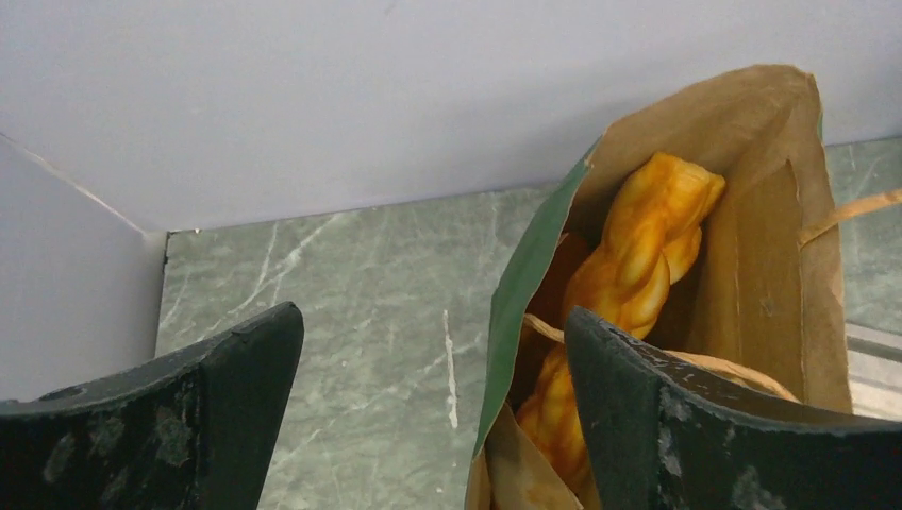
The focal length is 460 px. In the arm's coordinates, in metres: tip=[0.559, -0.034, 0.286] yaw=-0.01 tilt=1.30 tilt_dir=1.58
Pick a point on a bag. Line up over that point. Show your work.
Bag: at (791, 224)
Where the gripper would land: (467, 403)
Error right in the image ≈ 0.134 m
Error up in the image ≈ 0.037 m
Image right, in the arm's axes = (cos(yaw), sin(yaw)) = (cos(-0.01), sin(-0.01)) = (1.000, -0.010)
Image up, in the arm's axes = (-sin(yaw), cos(yaw)) = (0.010, 1.000)
Move = error right × image right + error up × image up = 0.134 × (1.000, -0.010) + 0.037 × (0.010, 1.000) = (0.134, 0.036) m
Target = tip + move = (0.559, -0.034) + (0.134, 0.036) = (0.693, 0.002) m
Length of the move = √(0.134² + 0.036²) = 0.139 m
Lined up to begin with (within 0.02 m)? 0.139 ≥ 0.02, so no
